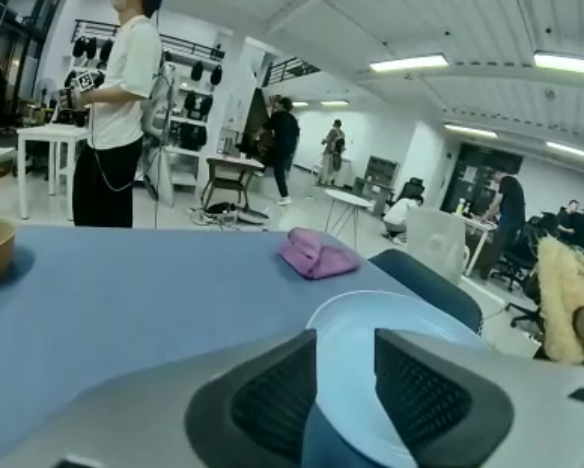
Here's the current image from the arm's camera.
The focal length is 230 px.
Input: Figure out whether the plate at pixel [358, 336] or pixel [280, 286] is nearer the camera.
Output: the plate at pixel [358, 336]
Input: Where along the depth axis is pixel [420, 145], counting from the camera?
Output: 3.54 m
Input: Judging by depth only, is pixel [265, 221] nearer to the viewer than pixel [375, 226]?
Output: yes
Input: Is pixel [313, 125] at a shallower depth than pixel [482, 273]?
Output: no
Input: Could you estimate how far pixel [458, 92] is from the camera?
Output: 2.53 m
